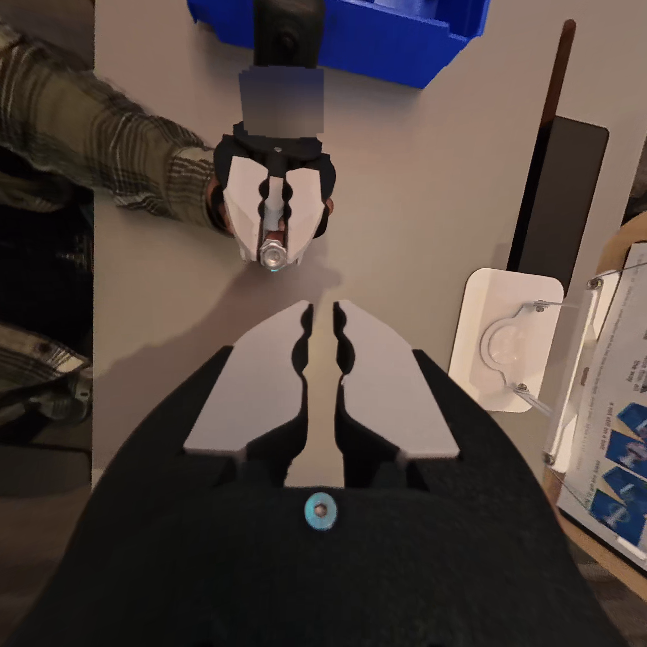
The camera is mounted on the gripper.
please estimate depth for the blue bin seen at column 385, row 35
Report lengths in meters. 0.280 metres
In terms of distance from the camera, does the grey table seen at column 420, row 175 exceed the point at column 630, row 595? no
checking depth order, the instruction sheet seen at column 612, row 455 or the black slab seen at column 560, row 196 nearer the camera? the instruction sheet
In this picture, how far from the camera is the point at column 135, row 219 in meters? 0.348 metres
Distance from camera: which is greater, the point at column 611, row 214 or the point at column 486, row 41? the point at column 611, row 214
